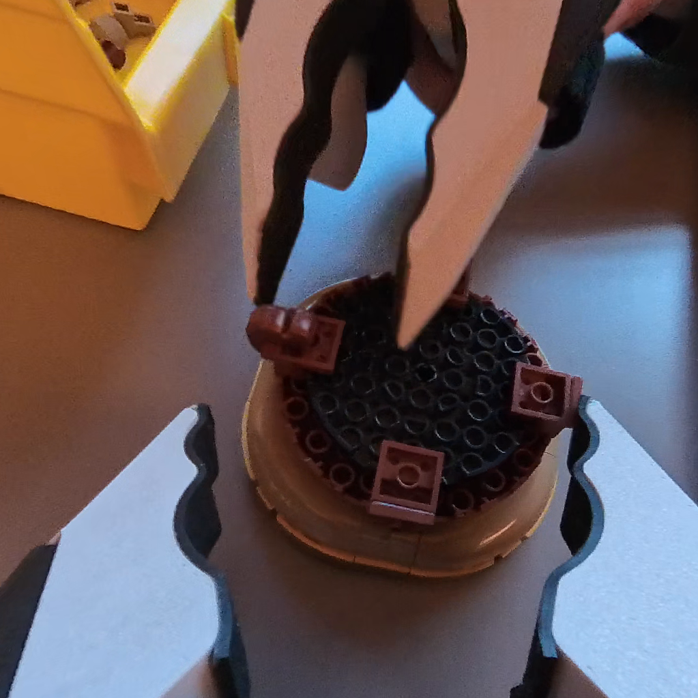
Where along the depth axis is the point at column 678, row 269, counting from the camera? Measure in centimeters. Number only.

23.0

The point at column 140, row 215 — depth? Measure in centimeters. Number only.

21.0

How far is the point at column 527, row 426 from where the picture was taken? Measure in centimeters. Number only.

14.4

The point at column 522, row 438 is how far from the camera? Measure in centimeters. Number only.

14.6

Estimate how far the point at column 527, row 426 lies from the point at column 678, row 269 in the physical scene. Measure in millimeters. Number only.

137

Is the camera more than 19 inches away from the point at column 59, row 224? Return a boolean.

false

